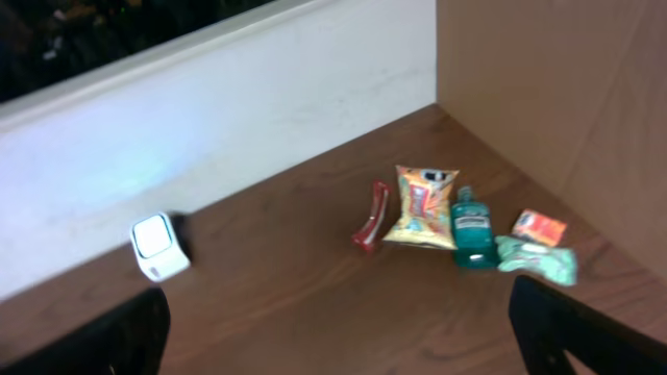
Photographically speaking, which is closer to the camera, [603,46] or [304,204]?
[603,46]

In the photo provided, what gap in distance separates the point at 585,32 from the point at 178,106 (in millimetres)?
701

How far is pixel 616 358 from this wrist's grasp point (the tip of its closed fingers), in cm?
6.2

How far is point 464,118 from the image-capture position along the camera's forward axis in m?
0.857

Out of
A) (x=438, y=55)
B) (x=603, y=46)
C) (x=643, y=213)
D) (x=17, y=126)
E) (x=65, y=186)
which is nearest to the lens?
(x=603, y=46)

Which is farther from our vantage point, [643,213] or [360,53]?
[360,53]

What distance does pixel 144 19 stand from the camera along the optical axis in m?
0.643

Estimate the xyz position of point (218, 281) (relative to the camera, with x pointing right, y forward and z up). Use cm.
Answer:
(-23.7, 71.3, -20.3)

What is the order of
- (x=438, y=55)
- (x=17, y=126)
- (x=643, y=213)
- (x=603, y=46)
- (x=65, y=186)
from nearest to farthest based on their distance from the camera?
(x=603, y=46) < (x=643, y=213) < (x=17, y=126) < (x=65, y=186) < (x=438, y=55)

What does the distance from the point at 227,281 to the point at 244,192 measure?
245mm

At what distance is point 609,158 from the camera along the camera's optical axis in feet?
1.793

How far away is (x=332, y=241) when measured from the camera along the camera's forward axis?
2.377 ft

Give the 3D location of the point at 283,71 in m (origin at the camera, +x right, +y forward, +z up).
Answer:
(-0.097, 0.708, 0.240)

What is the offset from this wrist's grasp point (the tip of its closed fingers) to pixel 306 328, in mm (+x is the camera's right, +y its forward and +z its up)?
(-42, 519, -225)

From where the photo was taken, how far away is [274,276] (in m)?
0.695

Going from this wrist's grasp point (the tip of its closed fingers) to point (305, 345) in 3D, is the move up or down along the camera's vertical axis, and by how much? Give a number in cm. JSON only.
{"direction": "down", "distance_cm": 24.7}

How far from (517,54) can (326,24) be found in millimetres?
368

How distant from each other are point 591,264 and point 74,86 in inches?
37.67

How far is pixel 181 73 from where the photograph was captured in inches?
24.73

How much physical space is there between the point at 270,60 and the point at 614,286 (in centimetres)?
73.9

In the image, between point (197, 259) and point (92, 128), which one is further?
point (197, 259)

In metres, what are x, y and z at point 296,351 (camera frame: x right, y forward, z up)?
(-0.059, 0.591, -0.291)

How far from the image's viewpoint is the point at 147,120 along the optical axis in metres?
0.657

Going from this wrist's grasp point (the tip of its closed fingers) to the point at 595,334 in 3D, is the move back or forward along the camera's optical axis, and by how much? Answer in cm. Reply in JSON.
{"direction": "back", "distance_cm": 2.9}

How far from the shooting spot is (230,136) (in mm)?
754

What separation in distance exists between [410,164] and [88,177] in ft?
2.308

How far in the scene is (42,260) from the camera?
755 millimetres
